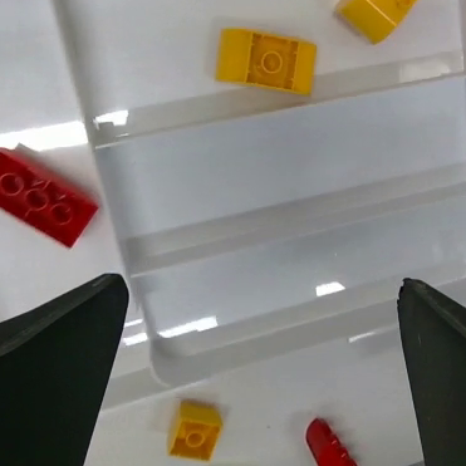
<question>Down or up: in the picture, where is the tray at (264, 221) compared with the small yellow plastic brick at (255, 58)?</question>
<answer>Down.</answer>
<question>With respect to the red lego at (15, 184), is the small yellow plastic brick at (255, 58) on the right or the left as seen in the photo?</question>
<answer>Right.</answer>
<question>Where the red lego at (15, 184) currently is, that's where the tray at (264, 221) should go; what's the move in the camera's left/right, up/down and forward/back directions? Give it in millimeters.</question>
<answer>Left 144 mm, up 21 mm, back 62 mm.</answer>
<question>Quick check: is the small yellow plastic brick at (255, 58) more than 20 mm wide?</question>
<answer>Yes.</answer>
